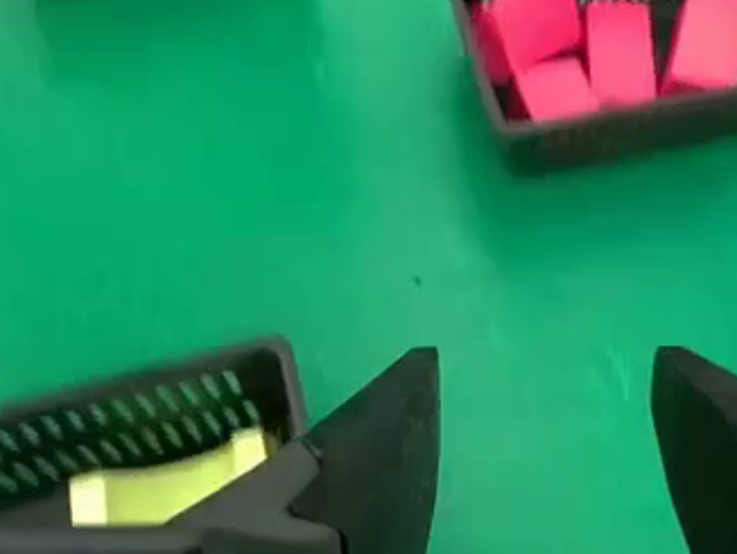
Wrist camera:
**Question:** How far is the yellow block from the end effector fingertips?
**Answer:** My estimate: 0.168m.

